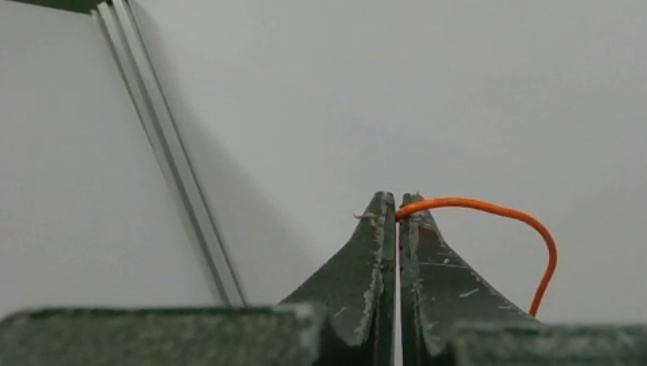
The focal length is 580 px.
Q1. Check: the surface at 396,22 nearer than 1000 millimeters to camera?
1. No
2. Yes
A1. 2

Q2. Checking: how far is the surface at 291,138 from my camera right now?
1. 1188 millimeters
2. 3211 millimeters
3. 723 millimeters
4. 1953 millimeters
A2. 3

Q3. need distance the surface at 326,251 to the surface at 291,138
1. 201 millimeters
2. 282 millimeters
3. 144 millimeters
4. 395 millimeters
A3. 3

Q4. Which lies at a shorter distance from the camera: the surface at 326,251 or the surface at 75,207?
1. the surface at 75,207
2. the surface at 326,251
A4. 1

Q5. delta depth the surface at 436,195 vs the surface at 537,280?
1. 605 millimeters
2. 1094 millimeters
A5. 1

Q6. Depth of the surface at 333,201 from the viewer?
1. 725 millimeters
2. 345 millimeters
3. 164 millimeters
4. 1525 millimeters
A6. 1

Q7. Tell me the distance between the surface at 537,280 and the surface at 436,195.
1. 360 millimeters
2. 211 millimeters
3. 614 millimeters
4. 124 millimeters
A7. 3

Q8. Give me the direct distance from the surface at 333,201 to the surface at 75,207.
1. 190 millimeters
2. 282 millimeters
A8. 2

